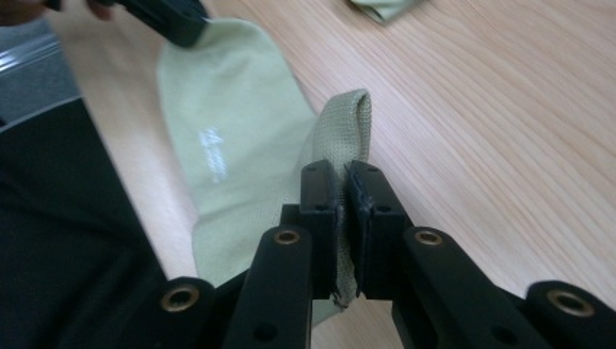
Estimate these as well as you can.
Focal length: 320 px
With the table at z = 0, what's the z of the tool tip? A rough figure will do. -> 7 cm
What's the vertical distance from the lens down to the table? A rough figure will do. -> 18 cm
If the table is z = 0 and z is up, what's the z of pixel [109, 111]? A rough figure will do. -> 0 cm
